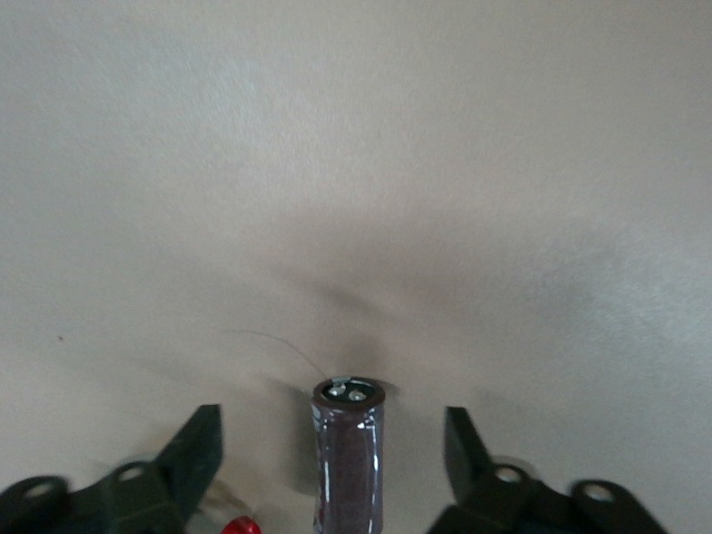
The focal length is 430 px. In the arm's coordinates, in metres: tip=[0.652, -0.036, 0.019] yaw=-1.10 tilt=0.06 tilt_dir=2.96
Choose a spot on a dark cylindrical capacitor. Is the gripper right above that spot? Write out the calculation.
Dark cylindrical capacitor: at (348, 454)
Where the gripper would land: (333, 431)
Error right in the picture ~ 0.006 m
Error up in the picture ~ -0.011 m
Picture right, in the arm's axes = (cos(yaw), sin(yaw)) = (cos(-1.10), sin(-1.10)) = (0.454, -0.891)
Picture up, in the arm's axes = (-sin(yaw), cos(yaw)) = (0.891, 0.454)
Move = error right * picture right + error up * picture up = 0.006 * (0.454, -0.891) + (-0.011) * (0.891, 0.454) = (-0.007, -0.010) m
Target = tip + move = (0.652, -0.036) + (-0.007, -0.010) = (0.645, -0.046) m
Length of the move = sqrt((-0.007)**2 + (-0.010)**2) = 0.012 m
Lined up (within 0.02 m)? 0.012 < 0.02, so yes
